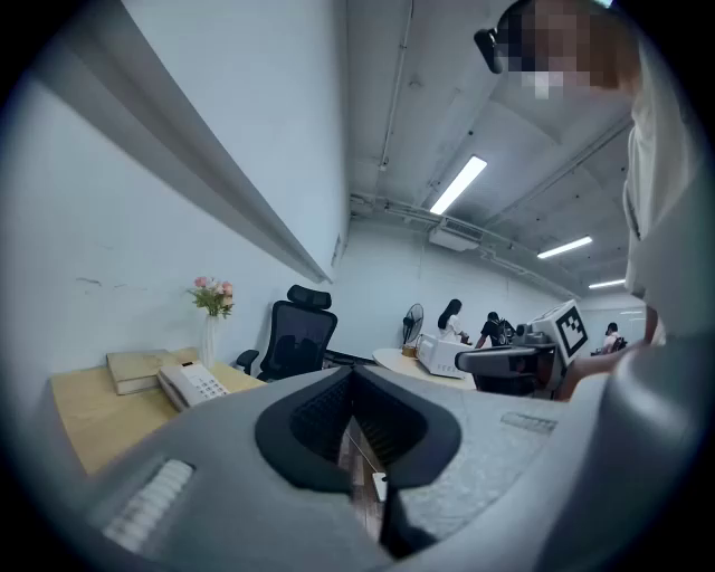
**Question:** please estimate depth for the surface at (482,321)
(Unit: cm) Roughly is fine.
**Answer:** Close to 336 cm.

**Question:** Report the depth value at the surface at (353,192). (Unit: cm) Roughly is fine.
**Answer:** It's roughly 277 cm from the lens.

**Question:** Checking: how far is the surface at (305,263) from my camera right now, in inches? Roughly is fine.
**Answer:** The depth is 75 in.

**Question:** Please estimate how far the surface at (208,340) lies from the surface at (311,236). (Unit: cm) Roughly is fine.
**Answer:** My estimate is 115 cm.

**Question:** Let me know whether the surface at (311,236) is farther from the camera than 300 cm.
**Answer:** no

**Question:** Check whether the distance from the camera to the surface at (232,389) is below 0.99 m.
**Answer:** yes

